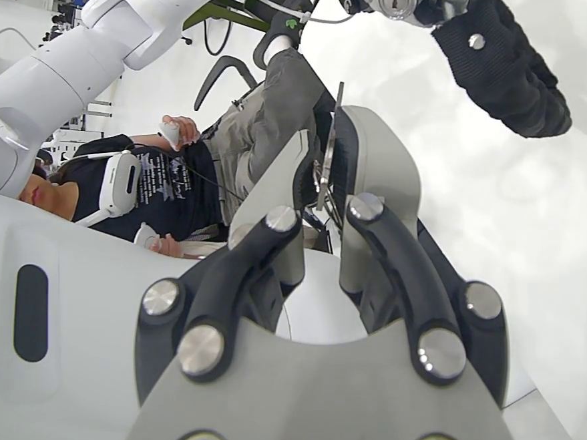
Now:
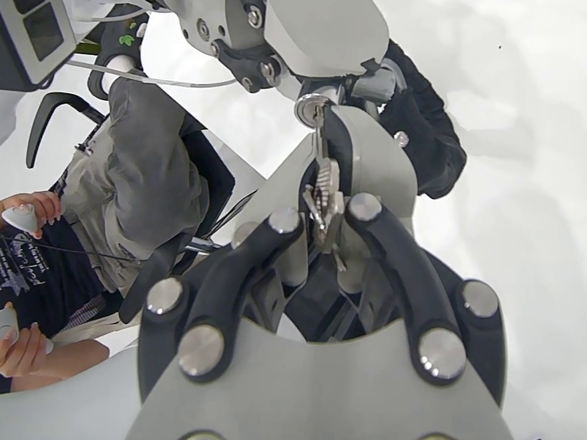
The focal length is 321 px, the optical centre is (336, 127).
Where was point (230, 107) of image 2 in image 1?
[364, 92]
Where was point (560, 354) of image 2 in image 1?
out of view
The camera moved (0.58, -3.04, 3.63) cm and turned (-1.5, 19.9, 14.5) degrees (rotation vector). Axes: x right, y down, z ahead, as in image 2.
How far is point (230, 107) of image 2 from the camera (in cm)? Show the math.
In image 1: (364, 92)
Lens distortion: small
Without the rotation = (364, 92) rotated by (1.5, -19.9, -14.5) degrees = (240, 90)
Parallax in y = 90 - 107 = -17 px
Pixels from centre = 90 - 127 = -37 px
Depth = (focal length * move down - pixels from centre * move ahead) / parallax = (321 * (-3.04) - (-37) * 3.63) / (-17) = (-975.84 - (-134.31)) / (-17) = -841.53 / (-17) = 49.5 cm
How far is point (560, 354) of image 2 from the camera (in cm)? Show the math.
In image 1: out of view, so can't triangulate
Estimated depth: about 31.7 cm
